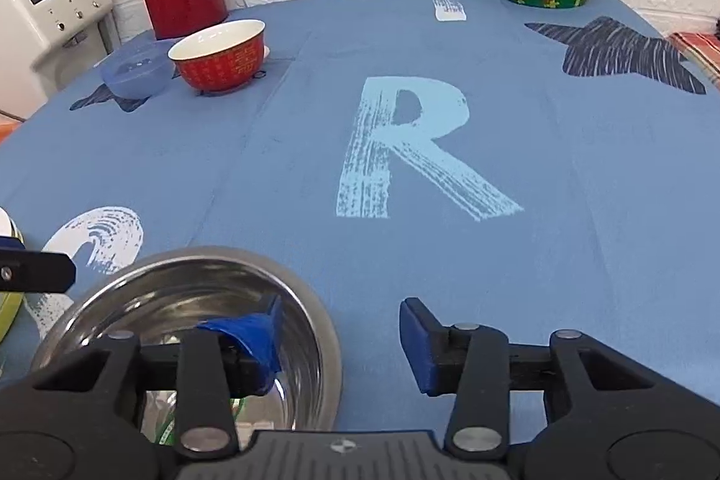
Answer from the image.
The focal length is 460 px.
1. Width across the red-and-white ceramic bowl near column 220, row 56, please.
(1) 20 cm (2) 9 cm
(2)
2. The shiny round stainless-steel bowl near column 197, row 292 and the translucent blue plastic bowl near column 135, row 75: which one is nearer to the camera?
(1) the translucent blue plastic bowl (2) the shiny round stainless-steel bowl
(2)
3. What's the depth to the blue printed tablecloth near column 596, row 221?
(1) 24 cm (2) 52 cm
(1)
4. What distance is the red-and-white ceramic bowl near column 220, row 56 from the camera at?
(1) 28 cm (2) 42 cm
(2)
